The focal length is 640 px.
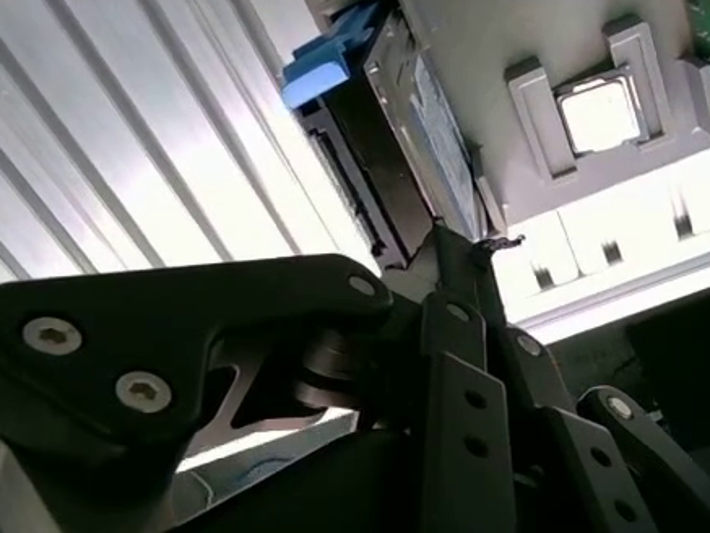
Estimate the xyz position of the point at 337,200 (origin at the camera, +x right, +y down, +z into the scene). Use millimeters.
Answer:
(-9, -35, 352)

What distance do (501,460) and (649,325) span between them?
4.317ft

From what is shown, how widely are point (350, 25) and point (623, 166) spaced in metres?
0.169

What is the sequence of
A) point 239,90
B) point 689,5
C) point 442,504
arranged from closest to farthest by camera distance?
point 442,504 < point 689,5 < point 239,90

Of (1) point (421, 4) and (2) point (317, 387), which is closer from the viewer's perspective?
(2) point (317, 387)

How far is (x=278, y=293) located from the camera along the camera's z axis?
0.331 feet

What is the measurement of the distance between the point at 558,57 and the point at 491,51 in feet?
0.102

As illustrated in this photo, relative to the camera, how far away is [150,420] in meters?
0.071

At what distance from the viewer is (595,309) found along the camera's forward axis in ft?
1.198

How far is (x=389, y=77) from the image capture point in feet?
0.601

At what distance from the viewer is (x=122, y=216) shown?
369 mm

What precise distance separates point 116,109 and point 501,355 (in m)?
0.285

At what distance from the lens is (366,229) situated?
18.8 centimetres

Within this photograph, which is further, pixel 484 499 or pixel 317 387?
pixel 317 387

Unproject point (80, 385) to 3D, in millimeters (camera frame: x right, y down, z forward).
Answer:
(-30, 13, 72)

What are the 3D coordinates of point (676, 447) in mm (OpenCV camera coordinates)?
(56, 31, 105)

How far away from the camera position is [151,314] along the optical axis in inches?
3.39

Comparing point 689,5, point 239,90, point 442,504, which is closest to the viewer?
point 442,504

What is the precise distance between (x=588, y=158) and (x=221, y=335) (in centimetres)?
27.0

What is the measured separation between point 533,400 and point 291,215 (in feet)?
0.883

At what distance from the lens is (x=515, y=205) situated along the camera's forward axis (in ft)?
1.094

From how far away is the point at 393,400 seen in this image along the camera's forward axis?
4.08 inches

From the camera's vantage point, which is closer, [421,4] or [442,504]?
[442,504]
